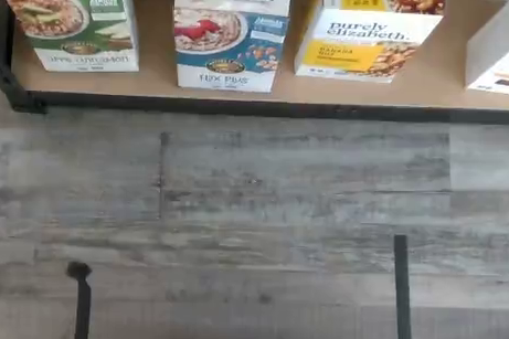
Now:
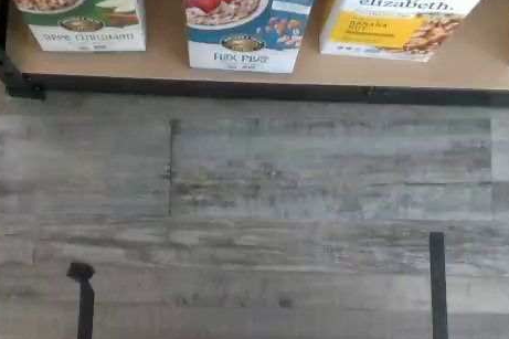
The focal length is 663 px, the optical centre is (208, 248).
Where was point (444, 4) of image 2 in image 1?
[401, 35]
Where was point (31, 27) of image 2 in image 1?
[36, 50]
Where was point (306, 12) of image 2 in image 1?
[280, 41]
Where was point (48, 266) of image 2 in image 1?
[48, 266]
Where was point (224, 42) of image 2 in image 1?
[209, 65]
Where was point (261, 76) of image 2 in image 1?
[242, 95]
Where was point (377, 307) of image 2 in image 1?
[347, 303]
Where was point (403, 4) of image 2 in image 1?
[365, 34]
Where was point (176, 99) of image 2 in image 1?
[165, 114]
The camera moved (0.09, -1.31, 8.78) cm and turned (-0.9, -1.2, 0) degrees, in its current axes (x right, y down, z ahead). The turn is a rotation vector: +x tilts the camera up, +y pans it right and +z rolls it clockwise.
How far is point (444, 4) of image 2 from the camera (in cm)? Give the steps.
In image 1: (401, 35)
Lens distortion: small
Without the rotation = (401, 35) rotated by (0.9, 1.2, 0) degrees = (417, 22)
Disparity in x = 417 - 444 = -27 px
Pixels from centre = 417 - 208 = 209 px
Depth = (focal length × move right - pixels from centre × move ahead) / disparity = (663 × 0.09 - 209 × 8.78) / (-27) = (59.67 - 1835.02) / (-27) = -1775.35 / (-27) = 65.8 cm
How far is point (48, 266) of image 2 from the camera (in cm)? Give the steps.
In image 1: (48, 266)
Lens distortion: small
Without the rotation = (48, 266) rotated by (0.9, 1.2, 0) degrees = (63, 256)
Disparity in x = 63 - 48 = 15 px
Pixels from centre = 63 - 208 = -145 px
Depth = (focal length × move right - pixels from centre × move ahead) / disparity = (663 × 0.09 - (-145) × 8.78) / 15 = (59.67 - (-1273.1)) / 15 = 1332.77 / 15 = 88.9 cm
